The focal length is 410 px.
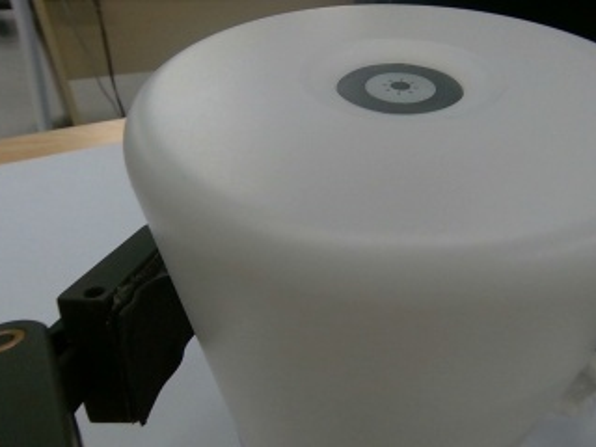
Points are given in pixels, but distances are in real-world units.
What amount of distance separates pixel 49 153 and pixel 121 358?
36.7 centimetres

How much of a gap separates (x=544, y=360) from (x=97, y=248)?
0.863 feet

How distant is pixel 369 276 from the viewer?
4.1 cm

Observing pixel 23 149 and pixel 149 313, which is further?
pixel 23 149

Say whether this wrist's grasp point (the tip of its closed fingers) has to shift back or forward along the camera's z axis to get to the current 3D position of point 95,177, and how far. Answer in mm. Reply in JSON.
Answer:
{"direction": "forward", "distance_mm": 214}

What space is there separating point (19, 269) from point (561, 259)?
28.0 cm

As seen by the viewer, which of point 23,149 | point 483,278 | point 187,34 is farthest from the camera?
point 187,34

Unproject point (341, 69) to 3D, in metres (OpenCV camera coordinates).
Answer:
(0.007, -0.024, 0.064)

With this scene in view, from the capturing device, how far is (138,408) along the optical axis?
78 mm

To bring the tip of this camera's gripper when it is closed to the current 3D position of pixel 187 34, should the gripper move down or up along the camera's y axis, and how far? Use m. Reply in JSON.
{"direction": "up", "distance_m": 0.688}

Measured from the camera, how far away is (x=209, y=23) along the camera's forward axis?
152.1 cm

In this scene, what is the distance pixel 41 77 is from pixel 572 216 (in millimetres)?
1783

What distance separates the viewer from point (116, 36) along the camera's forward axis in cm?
140.3

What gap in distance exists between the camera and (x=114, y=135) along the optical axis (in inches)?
16.21

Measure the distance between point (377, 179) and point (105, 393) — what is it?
63 mm

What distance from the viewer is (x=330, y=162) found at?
0.161 ft

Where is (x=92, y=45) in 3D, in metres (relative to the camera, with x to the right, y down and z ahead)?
(-0.672, -0.586, 1.392)

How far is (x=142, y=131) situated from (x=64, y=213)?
0.27m

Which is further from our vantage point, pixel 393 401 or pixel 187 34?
pixel 187 34

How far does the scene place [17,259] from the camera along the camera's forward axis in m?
0.25

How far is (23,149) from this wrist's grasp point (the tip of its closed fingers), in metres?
0.39

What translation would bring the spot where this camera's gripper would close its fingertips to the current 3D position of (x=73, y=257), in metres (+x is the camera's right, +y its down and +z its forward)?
(-0.154, 0.019, 0.144)

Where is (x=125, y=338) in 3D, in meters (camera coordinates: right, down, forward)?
(-0.029, 0.020, 0.072)

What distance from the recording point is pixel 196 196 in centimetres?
4.8

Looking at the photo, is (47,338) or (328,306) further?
(47,338)

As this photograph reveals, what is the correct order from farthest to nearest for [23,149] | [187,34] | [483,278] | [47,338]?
[187,34], [23,149], [47,338], [483,278]

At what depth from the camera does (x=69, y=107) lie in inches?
58.40
